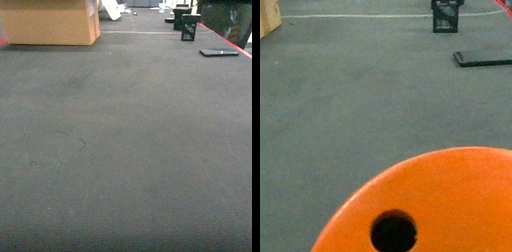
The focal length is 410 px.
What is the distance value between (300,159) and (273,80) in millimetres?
368

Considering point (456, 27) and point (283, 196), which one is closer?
point (283, 196)

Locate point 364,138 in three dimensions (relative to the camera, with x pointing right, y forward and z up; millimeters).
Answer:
(-35, 678, -21)

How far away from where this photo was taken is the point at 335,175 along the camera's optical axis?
1.903 feet

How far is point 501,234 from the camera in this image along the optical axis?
3.20 inches

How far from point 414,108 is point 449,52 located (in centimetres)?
35.5

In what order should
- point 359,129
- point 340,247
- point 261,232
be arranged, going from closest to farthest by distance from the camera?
1. point 340,247
2. point 261,232
3. point 359,129

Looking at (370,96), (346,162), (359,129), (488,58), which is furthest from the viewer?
(488,58)

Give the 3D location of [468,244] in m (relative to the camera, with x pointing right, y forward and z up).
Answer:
(0.016, 0.081, -0.024)

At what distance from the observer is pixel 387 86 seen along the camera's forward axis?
88.4 cm

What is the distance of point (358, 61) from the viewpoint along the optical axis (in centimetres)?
103.0

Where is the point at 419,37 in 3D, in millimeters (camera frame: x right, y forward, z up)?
(95, 1206, 248)

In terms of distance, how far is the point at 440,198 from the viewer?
8.6 cm

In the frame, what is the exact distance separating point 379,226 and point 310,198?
0.457m

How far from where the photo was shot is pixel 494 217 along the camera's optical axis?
0.273ft

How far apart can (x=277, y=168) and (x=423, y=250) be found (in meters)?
0.544

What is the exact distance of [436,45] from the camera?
3.728 ft

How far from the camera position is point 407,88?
86.9 centimetres

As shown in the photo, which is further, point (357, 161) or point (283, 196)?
point (357, 161)

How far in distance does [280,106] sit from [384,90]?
21.1 cm

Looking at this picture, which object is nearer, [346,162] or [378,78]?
[346,162]

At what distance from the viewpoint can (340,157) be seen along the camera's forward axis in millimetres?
623

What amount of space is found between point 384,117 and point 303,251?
35.1cm
